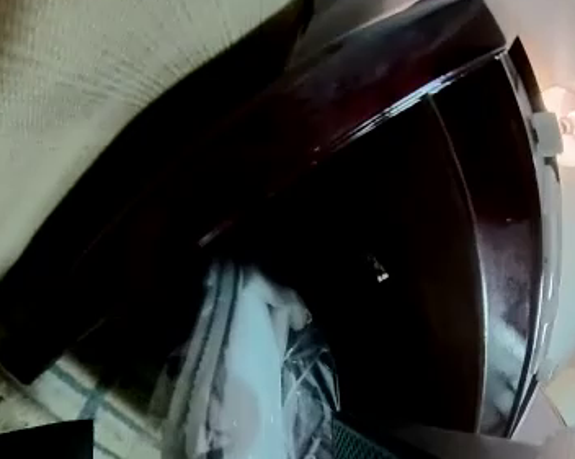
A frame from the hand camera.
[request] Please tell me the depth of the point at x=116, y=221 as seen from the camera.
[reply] 94mm
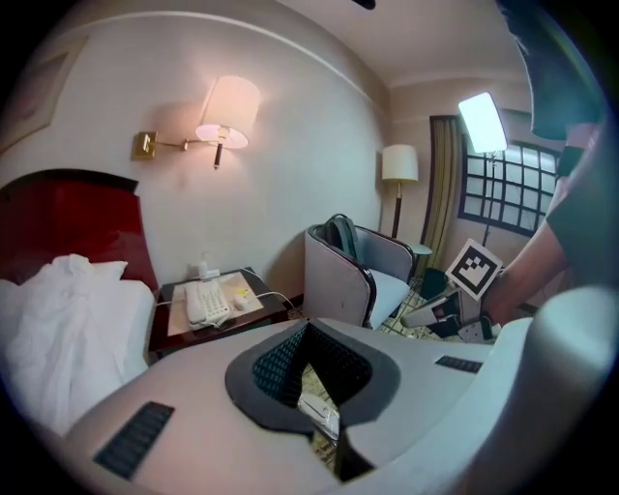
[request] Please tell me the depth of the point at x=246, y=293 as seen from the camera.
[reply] 612mm
